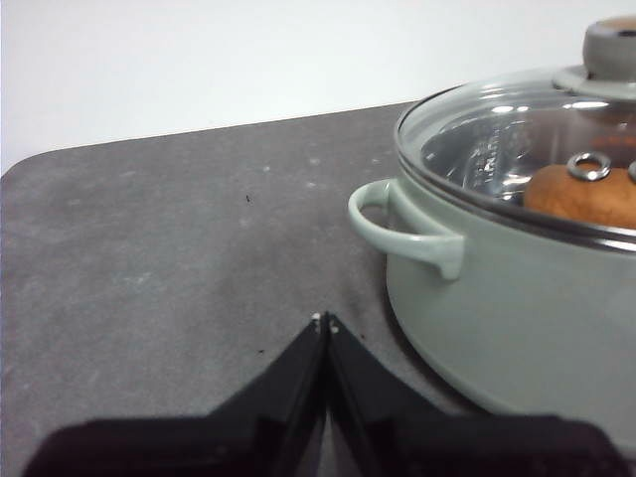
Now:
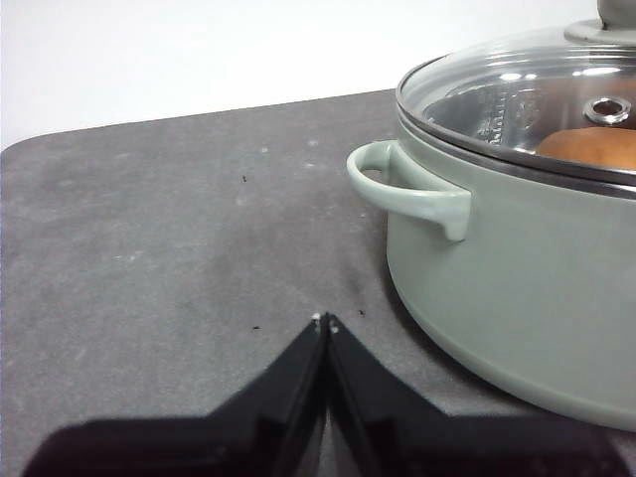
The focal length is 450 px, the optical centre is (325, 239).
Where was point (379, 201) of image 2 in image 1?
[378, 244]
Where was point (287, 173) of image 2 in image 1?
[289, 192]
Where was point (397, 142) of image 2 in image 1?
[395, 181]
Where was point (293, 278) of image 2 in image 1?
[296, 301]
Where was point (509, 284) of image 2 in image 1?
[499, 322]
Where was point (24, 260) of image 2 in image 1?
[36, 282]
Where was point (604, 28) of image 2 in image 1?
[589, 78]
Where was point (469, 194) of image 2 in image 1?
[462, 239]
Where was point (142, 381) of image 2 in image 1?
[153, 404]
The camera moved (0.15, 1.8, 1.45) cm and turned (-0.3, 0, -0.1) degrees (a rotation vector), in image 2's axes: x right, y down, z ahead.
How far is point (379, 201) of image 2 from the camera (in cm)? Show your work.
In image 1: (378, 244)
Lens distortion: small
Without the rotation = (378, 244) rotated by (0.3, 0, 0.1) degrees = (378, 242)
Shift in y = 242 − 201 = 41 px
Pixels from centre = 242 − 239 = 3 px
Depth = (focal length × move down − pixels from centre × move ahead) / shift = (450 × 1.8 − 3 × 1.45) / 41 = (810 − 4.35) / 41 = 805.65 / 41 = 19.6 cm
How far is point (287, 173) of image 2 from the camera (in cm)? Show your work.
In image 1: (289, 192)
Lens distortion: small
Without the rotation = (289, 192) rotated by (0.3, 0, 0.1) degrees = (289, 190)
Shift in y = 190 − 173 = 17 px
Pixels from centre = 190 − 239 = -49 px
Depth = (focal length × move down − pixels from centre × move ahead) / shift = (450 × 1.8 − (-49) × 1.45) / 17 = (810 − (-71.05)) / 17 = 881.05 / 17 = 51.8 cm
